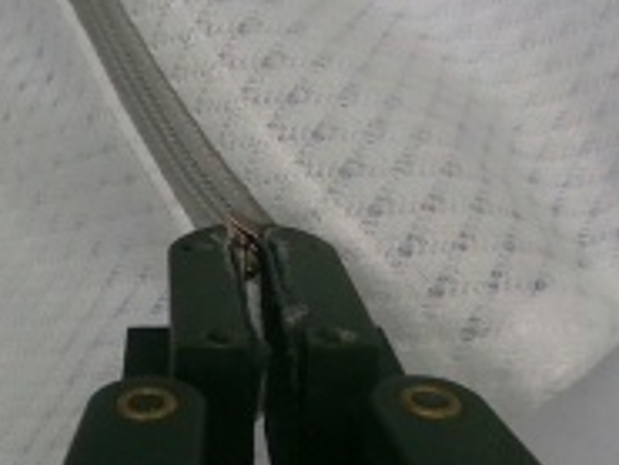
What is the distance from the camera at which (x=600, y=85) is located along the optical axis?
0.145 meters

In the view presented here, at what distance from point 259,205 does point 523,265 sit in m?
0.048

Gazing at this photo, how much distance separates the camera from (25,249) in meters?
0.133

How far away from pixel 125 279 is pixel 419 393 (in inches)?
2.60

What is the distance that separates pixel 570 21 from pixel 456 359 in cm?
8.0

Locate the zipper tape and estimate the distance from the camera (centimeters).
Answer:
(142, 102), 13.0 centimeters

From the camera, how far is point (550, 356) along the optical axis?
11.8 cm

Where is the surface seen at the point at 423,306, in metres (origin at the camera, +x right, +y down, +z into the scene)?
(0.016, 0.011, 0.108)

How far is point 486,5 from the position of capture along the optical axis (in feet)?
0.515

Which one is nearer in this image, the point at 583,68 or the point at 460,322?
the point at 460,322

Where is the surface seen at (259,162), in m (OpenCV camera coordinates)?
(-0.009, -0.011, 0.119)

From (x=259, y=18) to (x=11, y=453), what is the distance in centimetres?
9.3

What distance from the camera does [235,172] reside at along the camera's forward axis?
0.392 feet

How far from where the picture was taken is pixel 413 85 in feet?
0.485

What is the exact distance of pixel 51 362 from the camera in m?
0.120

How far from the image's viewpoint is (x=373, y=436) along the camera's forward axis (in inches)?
2.80

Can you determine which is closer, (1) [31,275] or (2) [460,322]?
(2) [460,322]

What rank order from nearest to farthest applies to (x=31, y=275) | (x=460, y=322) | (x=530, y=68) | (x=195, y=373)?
(x=195, y=373) → (x=460, y=322) → (x=31, y=275) → (x=530, y=68)
